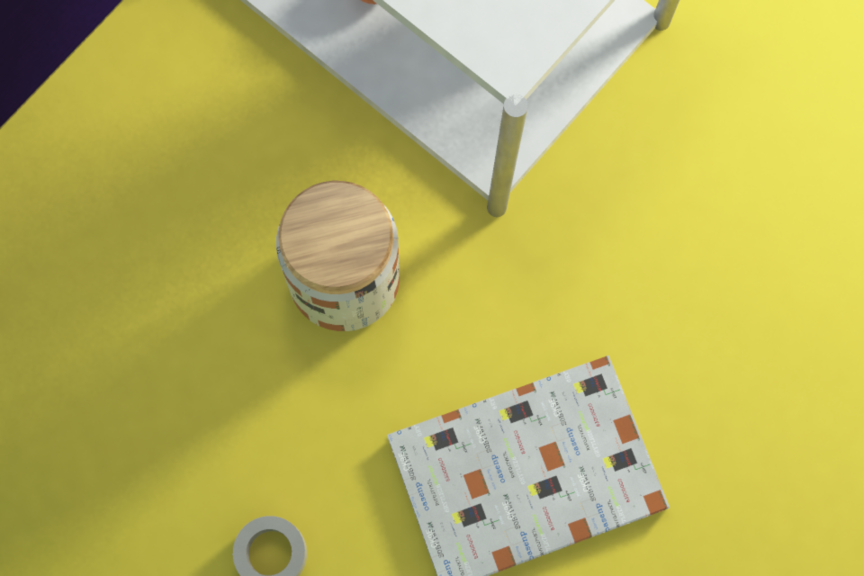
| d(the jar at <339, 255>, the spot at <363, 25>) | 23.8 centimeters |
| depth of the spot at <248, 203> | 105.7 centimeters |
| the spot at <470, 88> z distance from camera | 106.9 centimeters |
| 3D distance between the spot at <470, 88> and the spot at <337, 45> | 10.7 centimeters |
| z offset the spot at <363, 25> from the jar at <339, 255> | 15.5 centimeters |
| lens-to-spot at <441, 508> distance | 98.9 centimeters |
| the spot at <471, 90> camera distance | 106.8 centimeters |
